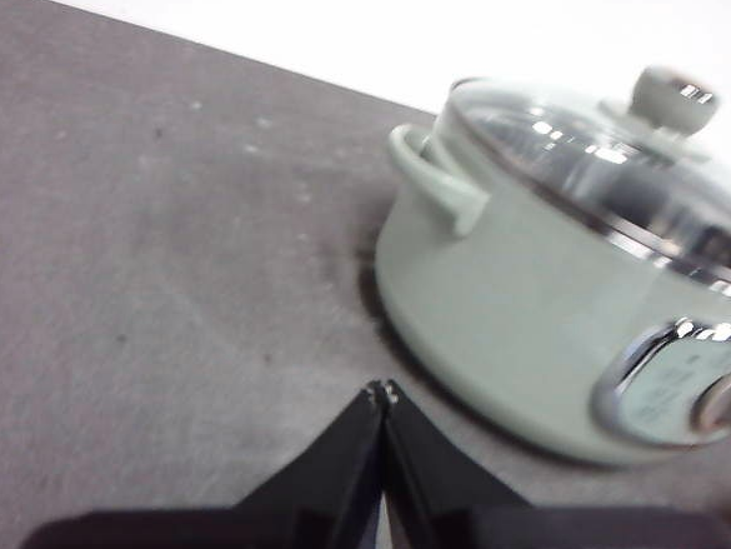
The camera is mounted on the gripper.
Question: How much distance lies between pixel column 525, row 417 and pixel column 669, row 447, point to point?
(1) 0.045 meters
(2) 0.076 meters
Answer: (2)

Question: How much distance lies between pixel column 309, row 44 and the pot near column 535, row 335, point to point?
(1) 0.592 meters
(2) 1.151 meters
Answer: (1)

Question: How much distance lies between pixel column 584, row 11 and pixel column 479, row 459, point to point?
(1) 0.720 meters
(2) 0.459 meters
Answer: (1)

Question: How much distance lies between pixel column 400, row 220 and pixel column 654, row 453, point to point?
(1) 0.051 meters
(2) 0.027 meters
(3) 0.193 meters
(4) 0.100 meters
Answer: (3)

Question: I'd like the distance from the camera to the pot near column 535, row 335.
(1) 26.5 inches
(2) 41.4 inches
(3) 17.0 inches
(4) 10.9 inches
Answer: (4)

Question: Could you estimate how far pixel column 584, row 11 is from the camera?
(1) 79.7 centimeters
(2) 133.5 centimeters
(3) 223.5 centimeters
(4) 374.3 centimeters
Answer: (1)

